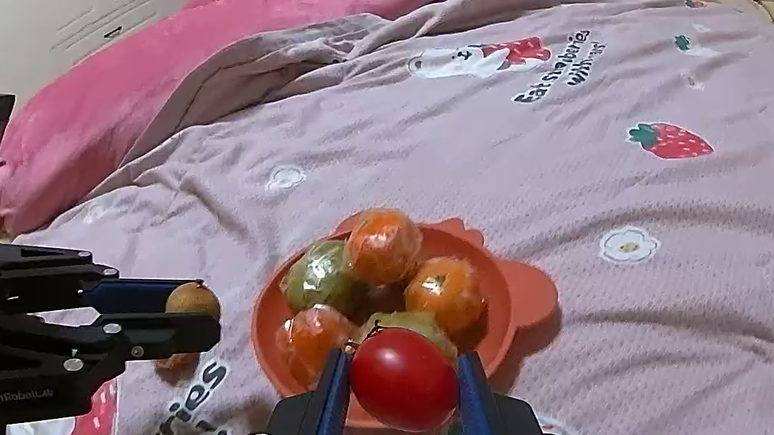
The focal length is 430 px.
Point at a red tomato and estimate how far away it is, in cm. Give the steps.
Location: (404, 389)
Edges: (358, 347), (451, 414)
Span in the image = sqrt((451 - 358)^2 + (414 - 347)^2) = 115 px
Real span: about 3.2 cm
Depth = focal length * real span / span in the image = 430 * 3.2 / 115 = 12.0 cm
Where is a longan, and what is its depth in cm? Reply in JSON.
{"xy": [189, 301], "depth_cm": 17.9}
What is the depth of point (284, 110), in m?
0.442
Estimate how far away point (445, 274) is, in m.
0.215
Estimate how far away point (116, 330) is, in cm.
13.3
